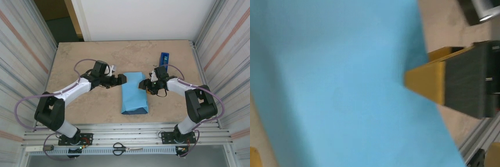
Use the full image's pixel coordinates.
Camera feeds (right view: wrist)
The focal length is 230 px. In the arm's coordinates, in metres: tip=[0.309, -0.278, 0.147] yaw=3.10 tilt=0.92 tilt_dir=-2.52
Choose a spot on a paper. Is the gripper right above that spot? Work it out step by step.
Paper: pixel (330, 79)
Where the gripper would land: (295, 131)
Offset right in the picture ~ 0.021 m
Offset up in the picture ~ 0.032 m
Picture right, in the arm's axes = (cos(yaw), sin(yaw)) = (cos(3.10), sin(3.10)) = (-0.999, 0.042)
Picture up, in the arm's axes = (-sin(yaw), cos(yaw)) = (-0.042, -0.999)
Move = offset right * picture right + offset up * picture up = 0.021 * (-0.999, 0.042) + 0.032 * (-0.042, -0.999) = (-0.022, -0.031) m
Target = tip + move = (0.309, -0.278) + (-0.022, -0.031) = (0.287, -0.309) m
Length of the move = sqrt((-0.022)**2 + (-0.031)**2) = 0.038 m
Lined up (within 0.02 m)? 0.038 >= 0.02, so no
